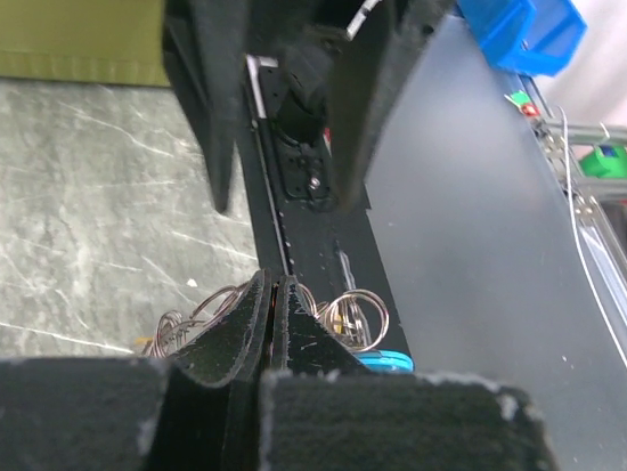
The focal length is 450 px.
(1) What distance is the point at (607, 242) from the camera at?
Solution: The distance from the camera to the point at (607, 242) is 73.4 cm.
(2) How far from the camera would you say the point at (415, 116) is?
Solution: The point at (415, 116) is at a depth of 67.7 cm.
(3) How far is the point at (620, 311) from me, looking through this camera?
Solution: The camera sees the point at (620, 311) at a depth of 67.3 cm.
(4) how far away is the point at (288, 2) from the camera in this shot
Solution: The point at (288, 2) sits 17.8 cm from the camera.
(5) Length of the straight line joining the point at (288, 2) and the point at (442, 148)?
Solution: Measured in 3D, the distance from the point at (288, 2) to the point at (442, 148) is 53.5 cm.
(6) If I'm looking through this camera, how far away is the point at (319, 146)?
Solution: Looking through the camera, the point at (319, 146) is about 56.4 cm away.
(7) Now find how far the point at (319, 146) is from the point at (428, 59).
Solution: A string stretched from the point at (428, 59) to the point at (319, 146) would measure 32.2 cm.
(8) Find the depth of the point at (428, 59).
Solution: The z-distance from the camera to the point at (428, 59) is 75.4 cm.
